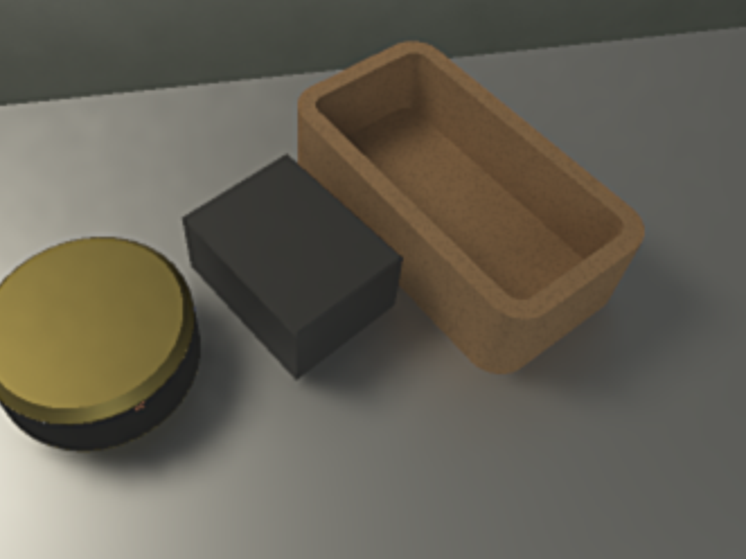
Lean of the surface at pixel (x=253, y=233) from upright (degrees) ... 90
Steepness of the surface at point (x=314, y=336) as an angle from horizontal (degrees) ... 89
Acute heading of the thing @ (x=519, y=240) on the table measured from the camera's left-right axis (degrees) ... 51
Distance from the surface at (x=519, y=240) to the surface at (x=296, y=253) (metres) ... 0.113
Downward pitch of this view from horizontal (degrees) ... 56
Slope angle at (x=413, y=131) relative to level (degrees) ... 0
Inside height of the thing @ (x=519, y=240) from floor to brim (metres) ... 0.038
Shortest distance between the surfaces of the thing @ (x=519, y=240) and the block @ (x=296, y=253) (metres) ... 0.009
